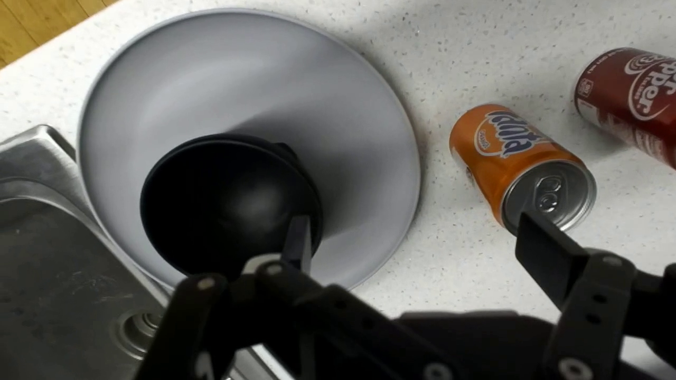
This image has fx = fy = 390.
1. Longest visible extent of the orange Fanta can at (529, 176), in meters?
Roughly 0.108 m.
